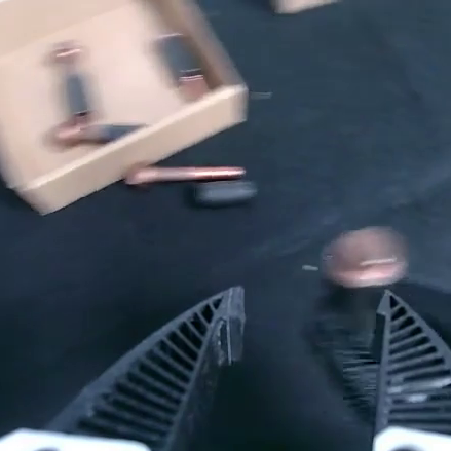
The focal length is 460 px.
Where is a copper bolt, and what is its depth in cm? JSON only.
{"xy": [144, 175], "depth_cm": 31.2}
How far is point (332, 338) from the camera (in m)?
0.163
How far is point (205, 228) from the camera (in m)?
0.320
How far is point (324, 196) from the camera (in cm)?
33.2
